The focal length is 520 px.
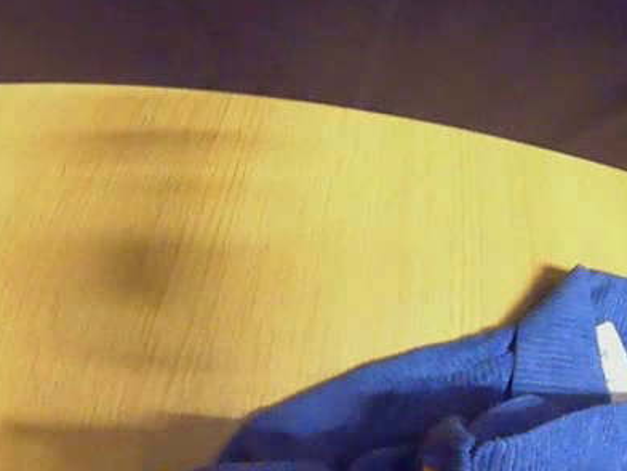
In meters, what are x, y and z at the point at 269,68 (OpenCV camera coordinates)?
(-0.027, -0.117, 0.297)

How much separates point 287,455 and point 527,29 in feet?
0.844

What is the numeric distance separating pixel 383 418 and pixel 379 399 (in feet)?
0.034

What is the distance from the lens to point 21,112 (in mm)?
318

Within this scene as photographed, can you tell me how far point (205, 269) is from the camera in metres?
0.266

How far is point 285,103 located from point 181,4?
109 millimetres

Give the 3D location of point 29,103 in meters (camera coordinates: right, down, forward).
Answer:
(-0.205, -0.116, 0.323)

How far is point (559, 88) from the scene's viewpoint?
0.861 feet

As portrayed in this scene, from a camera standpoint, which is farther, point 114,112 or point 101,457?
point 114,112

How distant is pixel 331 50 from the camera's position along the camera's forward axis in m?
0.271

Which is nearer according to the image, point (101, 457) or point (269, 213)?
point (101, 457)

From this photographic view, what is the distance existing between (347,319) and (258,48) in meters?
0.181

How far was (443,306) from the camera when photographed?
26.6cm

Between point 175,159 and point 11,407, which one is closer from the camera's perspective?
point 11,407

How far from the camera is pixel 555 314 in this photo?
0.245m

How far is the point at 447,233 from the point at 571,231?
3.48 inches

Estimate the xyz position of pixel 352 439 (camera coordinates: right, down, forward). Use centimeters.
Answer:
(1.7, 10.2, 21.0)

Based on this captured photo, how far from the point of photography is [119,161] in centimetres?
30.0

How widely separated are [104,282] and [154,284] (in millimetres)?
28

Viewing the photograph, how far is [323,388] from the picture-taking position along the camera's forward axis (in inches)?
8.87

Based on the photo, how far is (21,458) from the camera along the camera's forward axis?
202mm
